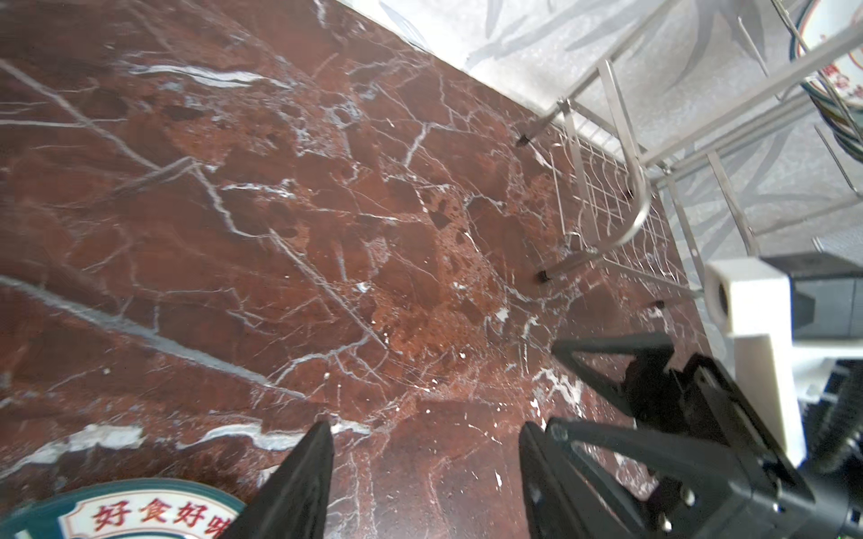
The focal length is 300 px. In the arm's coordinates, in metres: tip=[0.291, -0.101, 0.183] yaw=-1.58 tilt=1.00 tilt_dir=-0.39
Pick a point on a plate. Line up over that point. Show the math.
Plate: at (136, 508)
Spot straight below the gripper: (314, 425)
Error right in the picture ≈ -0.091 m
Error up in the picture ≈ -0.036 m
Picture right, in the arm's axes = (cos(yaw), sin(yaw)) = (cos(-1.58), sin(-1.58)) = (-0.009, -1.000)
Picture up, in the arm's axes = (-sin(yaw), cos(yaw)) = (1.000, -0.009)
Move = error right × picture right + error up × picture up = -0.091 × (-0.009, -1.000) + (-0.036) × (1.000, -0.009) = (-0.035, 0.091) m
New position = tip + move = (0.291, -0.101) + (-0.035, 0.091) = (0.256, -0.010) m
Distance to move = √((-0.035)² + 0.091²) = 0.097 m
Lined up before the move (within 0.02 m)? 0.097 ≥ 0.02, so no
